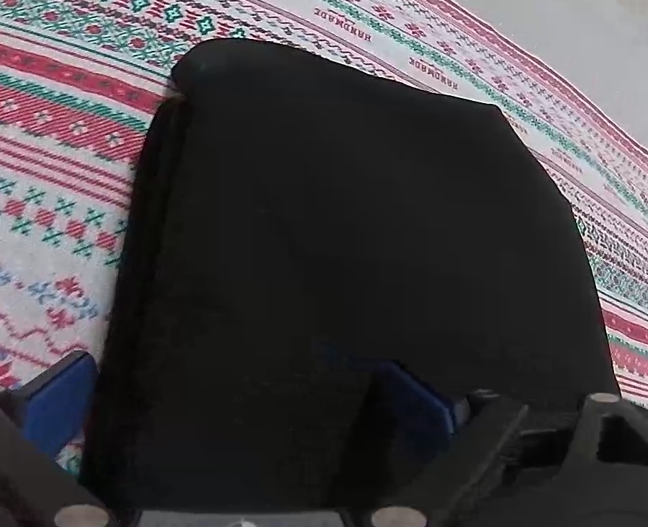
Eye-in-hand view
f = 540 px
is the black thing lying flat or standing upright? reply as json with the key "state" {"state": "lying flat"}
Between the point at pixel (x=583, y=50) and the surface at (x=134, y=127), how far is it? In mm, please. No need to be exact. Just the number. 676
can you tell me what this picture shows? a dark, folded-looking piece of fabric lies on a cloth with red, green and white patterns, with gripper fingers with blue pads at the bottom.
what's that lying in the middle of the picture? a piece of black fabric
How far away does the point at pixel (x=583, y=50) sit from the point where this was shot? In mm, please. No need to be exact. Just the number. 639
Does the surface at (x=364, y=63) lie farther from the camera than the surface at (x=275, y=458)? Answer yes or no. yes
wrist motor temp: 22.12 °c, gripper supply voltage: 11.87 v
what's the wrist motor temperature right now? 22.12 °c
